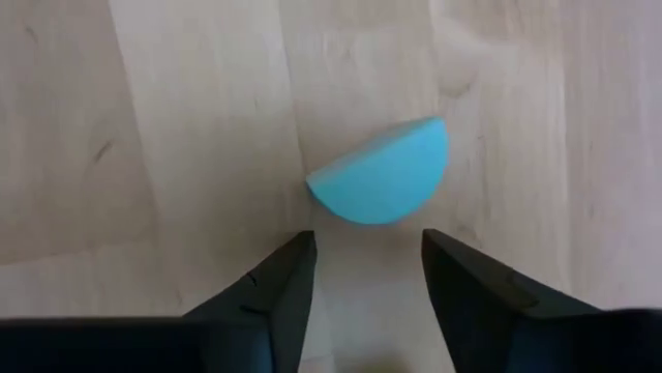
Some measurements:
(1) Where along the depth axis is point [423, 154], counting from the camera in meters? Number only.
Solution: 0.099
(2) Tell me the distance from the viewpoint to the cyan half-disc block at pixel [382, 172]. Answer in meters. Number only.
Solution: 0.097
(3) how far away is point [552, 221] from the camera in this shot
Answer in meters. Number only.
Solution: 0.124
(4) Give the depth of point [522, 213] relative to the camera. Answer in meters. Number only.
Solution: 0.122
(5) depth of point [438, 105]
Answer in meters. Number only.
Solution: 0.111
(6) 0.2 m: is point [440, 249] farther than that from the camera?
Solution: Nope
(7) Estimate the camera's range to point [76, 87]. Answer in meters. Number only.
Solution: 0.094
